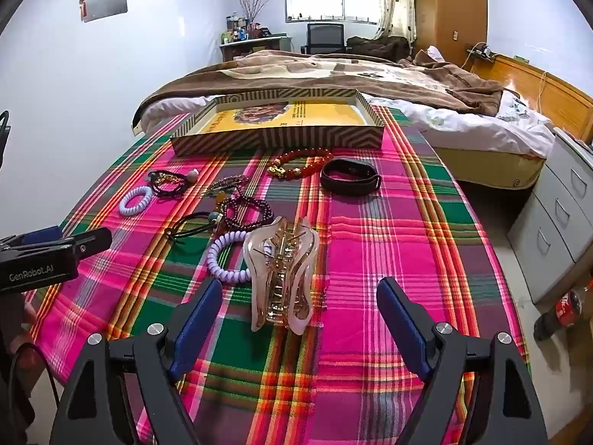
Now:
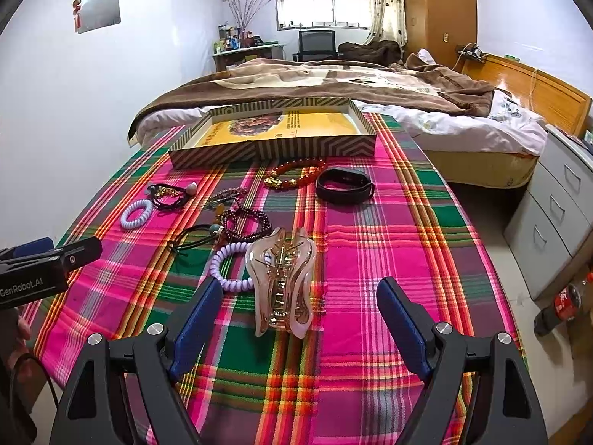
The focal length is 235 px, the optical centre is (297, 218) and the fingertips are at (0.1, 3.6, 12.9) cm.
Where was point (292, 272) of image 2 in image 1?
[292, 264]
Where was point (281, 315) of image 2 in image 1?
[280, 309]
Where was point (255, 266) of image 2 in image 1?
[253, 257]
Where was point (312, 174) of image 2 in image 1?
[317, 164]
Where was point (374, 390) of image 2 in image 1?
[375, 392]
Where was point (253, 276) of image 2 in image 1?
[251, 267]
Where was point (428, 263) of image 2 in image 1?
[434, 260]
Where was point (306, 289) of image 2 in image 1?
[306, 282]
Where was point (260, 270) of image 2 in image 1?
[258, 261]
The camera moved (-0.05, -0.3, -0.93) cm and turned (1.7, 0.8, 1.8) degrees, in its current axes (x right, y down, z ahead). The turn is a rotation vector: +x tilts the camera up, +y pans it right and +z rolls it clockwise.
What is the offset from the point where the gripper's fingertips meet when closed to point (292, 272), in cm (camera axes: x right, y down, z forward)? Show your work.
Same point in image 1: (292, 264)
Lens distortion: small
Corrected for the turn = (292, 264) rotated by (-1.7, -0.8, -1.8) degrees = (290, 271)
Disparity in x = 290 - 292 = -2 px, too small to triangulate
Depth by eye ≈ 14.2 cm
Right of the camera = (x - centre x) * depth / focal length = (292 - 297) * 14.2 / 235 = -0.3 cm
Down from the camera = (y - centre y) * depth / focal length = (272 - 218) * 14.2 / 235 = 3.3 cm
Offset = (right, down, depth) - fingertips = (-0.3, 3.3, 14.2) - (0.1, 3.6, 12.9) = (-0.4, -0.3, 1.3) cm
Between the fingers? maybe
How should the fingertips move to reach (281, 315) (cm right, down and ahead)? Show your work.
Same point in image 1: (280, 309)
Lens distortion: small
Corrected for the turn = (280, 309) rotated by (-1.7, -0.8, -1.8) degrees = (279, 318)
Disparity in y = 318 - 315 = 3 px, too small to triangulate
Depth by eye ≈ 13.6 cm
Right of the camera ≈ -1.0 cm
Down from the camera ≈ 5.9 cm
Offset = (right, down, depth) - fingertips = (-1.0, 5.9, 13.6) - (0.1, 3.6, 12.9) = (-1.1, 2.3, 0.7) cm
Between the fingers? no
